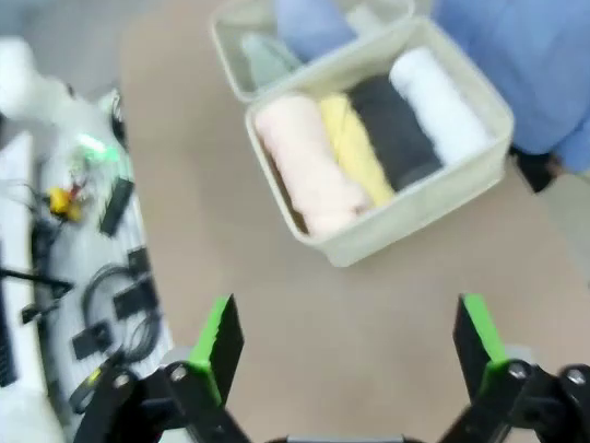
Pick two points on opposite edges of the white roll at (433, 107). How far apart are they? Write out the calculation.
Real span ~ 6.8 cm
Opposite edges: (417, 118), (459, 91)
Span in the image = sqrt((459 - 417)**2 + (118 - 91)**2) = 50 px
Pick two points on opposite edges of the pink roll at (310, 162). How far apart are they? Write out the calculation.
Real span ~ 6.7 cm
Opposite edges: (282, 178), (331, 151)
Span in the image = sqrt((331 - 282)**2 + (178 - 151)**2) = 56 px
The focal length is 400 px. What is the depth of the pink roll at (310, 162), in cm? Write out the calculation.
Distance from the camera = focal length * real span / span in the image = 400 * 6.7 / 56 = 47.9 cm
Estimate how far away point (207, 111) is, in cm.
70.9
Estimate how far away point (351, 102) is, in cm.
54.9
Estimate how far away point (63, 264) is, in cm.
87.0
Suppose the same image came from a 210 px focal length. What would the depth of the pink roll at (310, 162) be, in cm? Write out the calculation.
Distance from the camera = focal length * real span / span in the image = 210 * 6.7 / 56 = 25.1 cm
